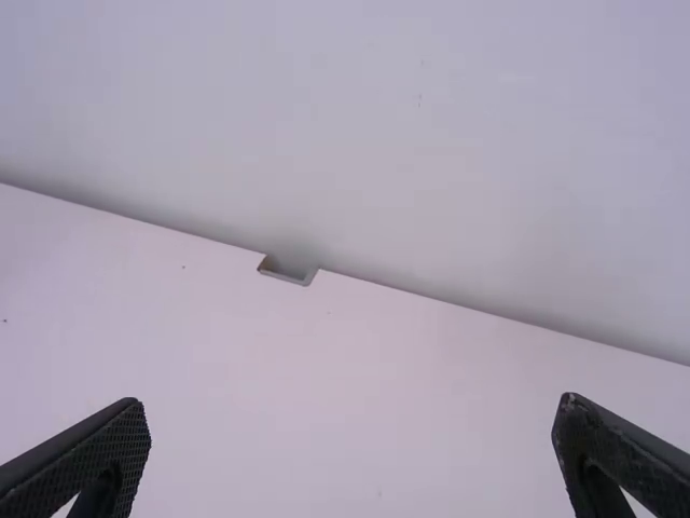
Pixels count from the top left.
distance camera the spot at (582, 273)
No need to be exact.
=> 0.40 m
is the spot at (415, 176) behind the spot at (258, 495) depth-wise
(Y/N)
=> Y
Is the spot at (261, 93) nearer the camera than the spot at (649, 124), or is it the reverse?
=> the spot at (649, 124)
